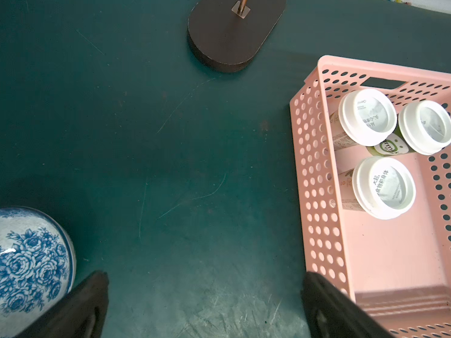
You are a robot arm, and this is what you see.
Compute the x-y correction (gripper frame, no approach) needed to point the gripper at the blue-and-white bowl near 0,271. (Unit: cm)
21.3 centimeters to the left, 9.5 centimeters down
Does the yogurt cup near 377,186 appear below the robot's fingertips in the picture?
no
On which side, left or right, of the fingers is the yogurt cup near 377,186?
right
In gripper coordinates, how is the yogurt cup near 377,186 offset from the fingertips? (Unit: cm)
20.8 centimeters to the right, 4.0 centimeters down, 14.9 centimeters forward
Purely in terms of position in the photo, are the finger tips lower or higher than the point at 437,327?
higher
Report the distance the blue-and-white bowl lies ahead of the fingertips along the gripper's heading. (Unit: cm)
8.0 centimeters
